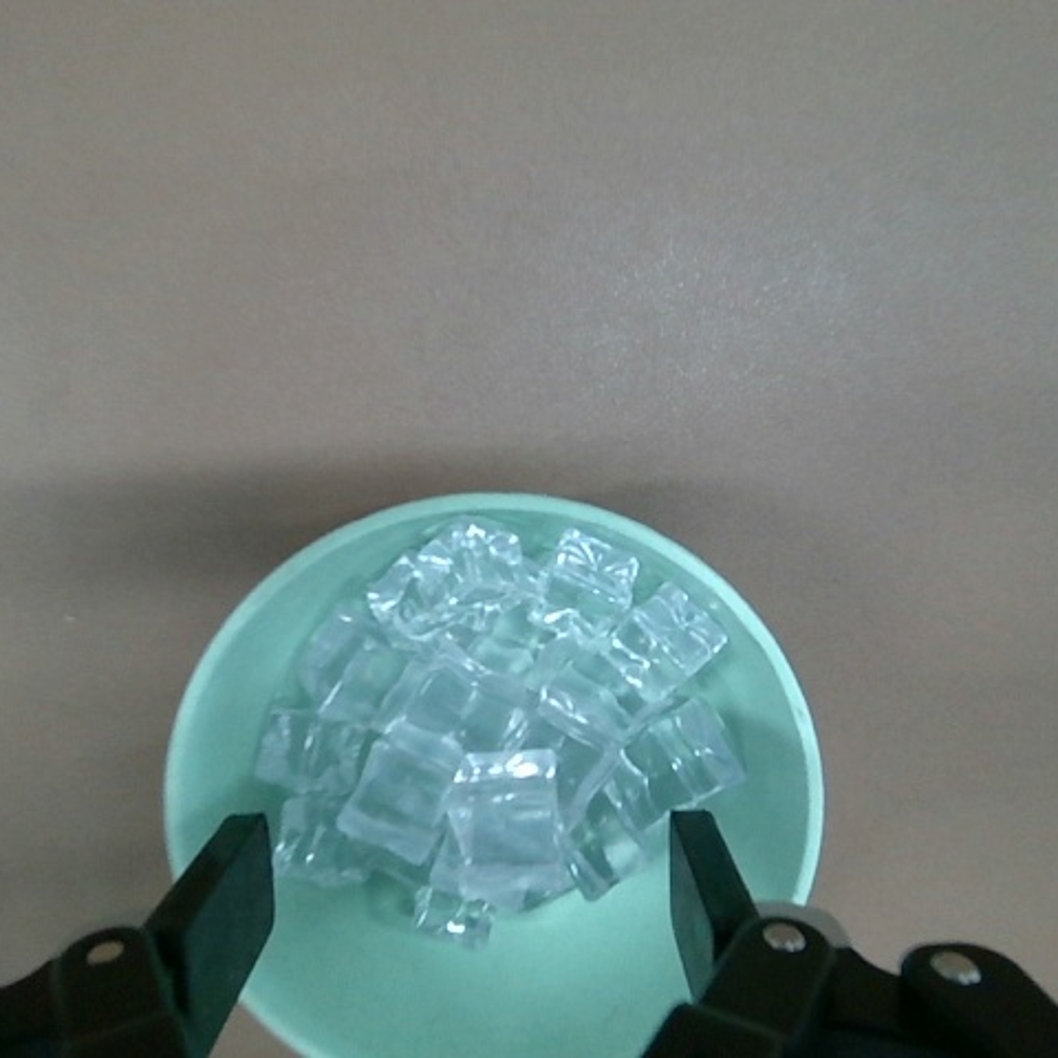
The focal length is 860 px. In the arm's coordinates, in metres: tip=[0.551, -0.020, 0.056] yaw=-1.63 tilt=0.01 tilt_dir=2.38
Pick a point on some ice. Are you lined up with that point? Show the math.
Ice: at (395, 810)
Where the gripper would land: (479, 765)
Offset right in the image ≈ -0.020 m
Offset up in the image ≈ -0.011 m
Image right, in the arm's axes = (cos(yaw), sin(yaw)) = (cos(-1.63), sin(-1.63)) = (-0.059, -0.998)
Image up, in the arm's axes = (-sin(yaw), cos(yaw)) = (0.998, -0.059)
Move = offset right × image right + offset up × image up = -0.020 × (-0.059, -0.998) + (-0.011) × (0.998, -0.059) = (-0.010, 0.021) m
Target = tip + move = (0.551, -0.020) + (-0.010, 0.021) = (0.541, 0.001) m
Length of the move = √((-0.010)² + 0.021²) = 0.023 m
Lined up (within 0.02 m)? 0.023 ≥ 0.02, so no
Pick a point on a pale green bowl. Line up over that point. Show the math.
Pale green bowl: at (576, 979)
Where the gripper would land: (479, 765)
Offset right in the image ≈ 0.022 m
Offset up in the image ≈ -0.051 m
Image right, in the arm's axes = (cos(yaw), sin(yaw)) = (cos(-1.63), sin(-1.63)) = (-0.059, -0.998)
Image up, in the arm's axes = (-sin(yaw), cos(yaw)) = (0.998, -0.059)
Move = offset right × image right + offset up × image up = 0.022 × (-0.059, -0.998) + (-0.051) × (0.998, -0.059) = (-0.052, -0.019) m
Target = tip + move = (0.551, -0.020) + (-0.052, -0.019) = (0.499, -0.039) m
Length of the move = √((-0.052)² + (-0.019)²) = 0.055 m
Lined up before the move (within 0.02 m)? 0.055 ≥ 0.02, so no
